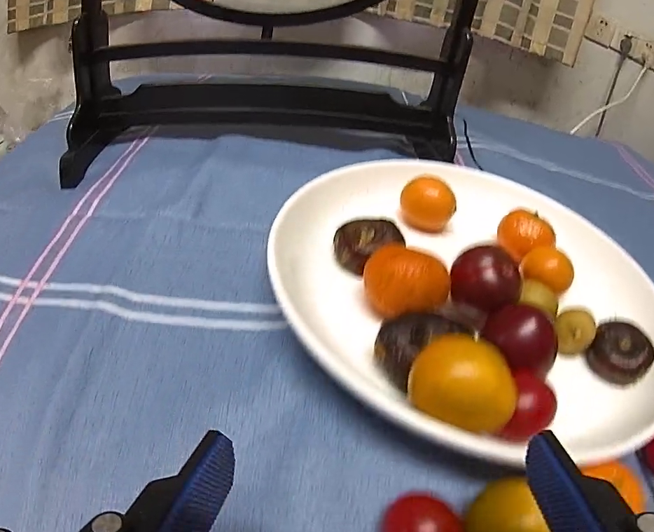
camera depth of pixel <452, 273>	22 centimetres
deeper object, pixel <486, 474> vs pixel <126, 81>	Pixel <126, 81>
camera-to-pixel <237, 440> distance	17 centimetres
